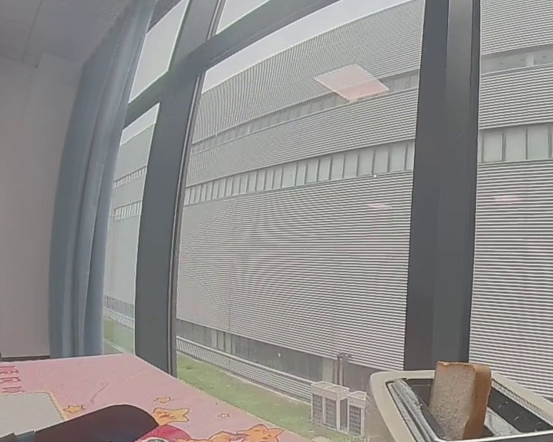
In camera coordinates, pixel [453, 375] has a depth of 20.9cm.
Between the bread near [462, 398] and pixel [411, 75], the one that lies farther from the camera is pixel [411, 75].
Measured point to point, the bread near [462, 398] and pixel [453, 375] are 2.1cm apart.
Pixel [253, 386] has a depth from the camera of 122.1cm.
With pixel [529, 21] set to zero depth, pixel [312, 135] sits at 51.6cm.
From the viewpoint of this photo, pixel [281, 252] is 120.3cm away.
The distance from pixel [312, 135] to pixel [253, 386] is 83.4cm.
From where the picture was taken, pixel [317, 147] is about 114.9cm away.
